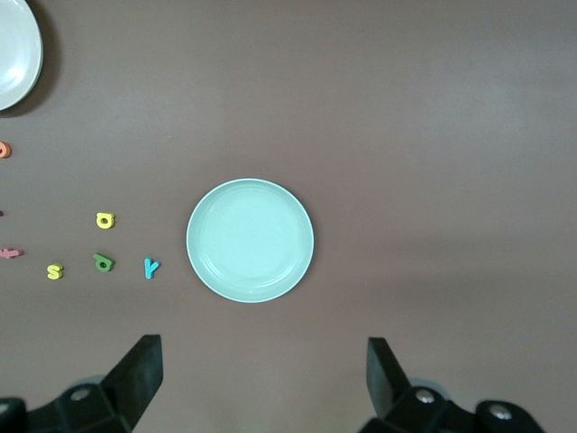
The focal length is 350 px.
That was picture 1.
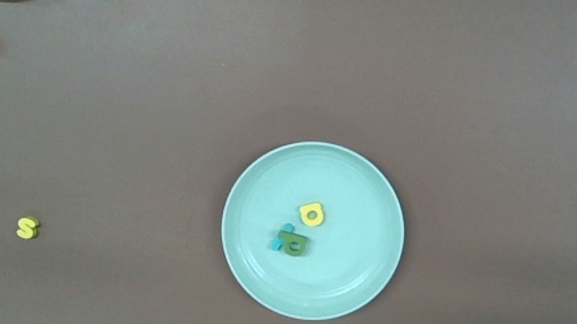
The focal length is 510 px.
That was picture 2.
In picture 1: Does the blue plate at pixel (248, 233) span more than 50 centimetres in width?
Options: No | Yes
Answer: No
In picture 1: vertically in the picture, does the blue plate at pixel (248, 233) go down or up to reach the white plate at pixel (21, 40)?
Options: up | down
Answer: up
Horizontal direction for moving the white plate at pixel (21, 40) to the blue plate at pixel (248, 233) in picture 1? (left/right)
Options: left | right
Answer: right
